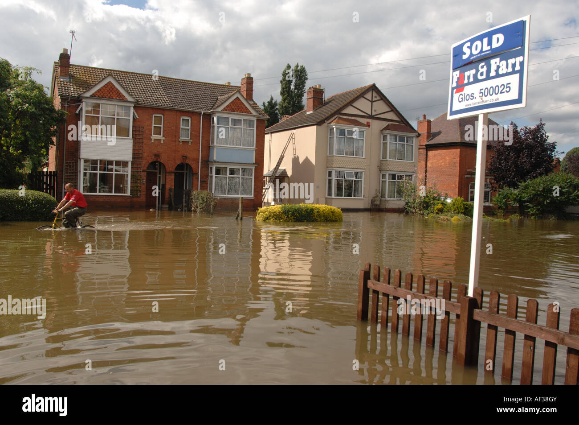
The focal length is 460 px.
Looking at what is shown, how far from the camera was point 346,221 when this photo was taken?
25141 millimetres

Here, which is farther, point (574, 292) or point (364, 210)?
point (364, 210)

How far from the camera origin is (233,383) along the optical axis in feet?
15.0

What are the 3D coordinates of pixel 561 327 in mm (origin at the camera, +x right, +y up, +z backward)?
(3993, -1681, -6762)

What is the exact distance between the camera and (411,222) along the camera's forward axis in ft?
87.8

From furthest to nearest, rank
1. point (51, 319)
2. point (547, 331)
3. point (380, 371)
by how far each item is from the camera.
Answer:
point (51, 319)
point (380, 371)
point (547, 331)

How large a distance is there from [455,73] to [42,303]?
680cm

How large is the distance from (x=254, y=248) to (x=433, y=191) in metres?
23.6

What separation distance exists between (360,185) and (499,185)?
1249cm

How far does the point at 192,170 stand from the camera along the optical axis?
105 ft

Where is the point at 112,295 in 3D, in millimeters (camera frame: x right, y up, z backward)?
(-2923, -1379, -7621)

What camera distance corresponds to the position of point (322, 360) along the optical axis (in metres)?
5.25

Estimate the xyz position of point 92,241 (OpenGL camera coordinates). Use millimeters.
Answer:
(-6033, -874, -14125)

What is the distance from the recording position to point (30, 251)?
1166 cm

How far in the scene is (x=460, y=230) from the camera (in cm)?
2258

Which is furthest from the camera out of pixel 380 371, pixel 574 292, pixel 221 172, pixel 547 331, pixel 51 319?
pixel 221 172

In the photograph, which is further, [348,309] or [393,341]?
[348,309]

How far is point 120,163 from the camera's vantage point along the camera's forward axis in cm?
2958

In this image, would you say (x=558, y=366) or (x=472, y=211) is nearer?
(x=558, y=366)

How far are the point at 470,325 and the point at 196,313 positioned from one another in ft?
12.5

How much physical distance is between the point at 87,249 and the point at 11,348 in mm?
7426

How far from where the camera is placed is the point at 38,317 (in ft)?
21.1

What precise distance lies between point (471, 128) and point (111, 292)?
131 feet
